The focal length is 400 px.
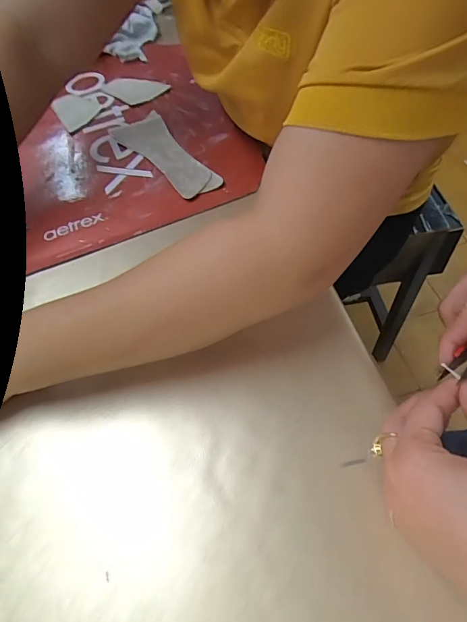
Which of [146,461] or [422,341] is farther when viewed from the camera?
[422,341]

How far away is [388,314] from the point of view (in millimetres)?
948

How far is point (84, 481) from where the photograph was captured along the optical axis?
271 mm

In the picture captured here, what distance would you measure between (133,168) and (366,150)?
30.1cm

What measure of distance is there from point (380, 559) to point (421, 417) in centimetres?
9.2

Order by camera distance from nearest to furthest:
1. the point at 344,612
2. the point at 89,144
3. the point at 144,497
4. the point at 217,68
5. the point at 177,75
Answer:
1. the point at 344,612
2. the point at 144,497
3. the point at 217,68
4. the point at 89,144
5. the point at 177,75

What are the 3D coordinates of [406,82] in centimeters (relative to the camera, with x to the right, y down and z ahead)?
(8.8, -11.6, 20.3)

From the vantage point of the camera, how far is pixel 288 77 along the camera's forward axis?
307 millimetres

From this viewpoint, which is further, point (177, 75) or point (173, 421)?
point (177, 75)

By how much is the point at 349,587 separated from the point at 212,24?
0.441 meters

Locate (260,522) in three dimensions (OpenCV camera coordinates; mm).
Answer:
(16, 131, 246)

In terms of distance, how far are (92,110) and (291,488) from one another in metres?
0.499

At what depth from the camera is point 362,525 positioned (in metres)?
0.241

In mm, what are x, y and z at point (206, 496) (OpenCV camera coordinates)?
(-17, 120, 257)

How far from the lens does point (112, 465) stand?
0.274 m

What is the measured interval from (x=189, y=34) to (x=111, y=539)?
1.421 ft

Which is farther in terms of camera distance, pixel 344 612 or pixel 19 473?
pixel 19 473

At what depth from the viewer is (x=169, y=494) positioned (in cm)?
26.0

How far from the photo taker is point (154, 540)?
0.247 metres

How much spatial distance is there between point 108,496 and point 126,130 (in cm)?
40.4

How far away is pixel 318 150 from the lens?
0.221m

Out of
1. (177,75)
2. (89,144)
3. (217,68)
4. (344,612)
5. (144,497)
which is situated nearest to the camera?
(344,612)

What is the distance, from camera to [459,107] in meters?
0.229
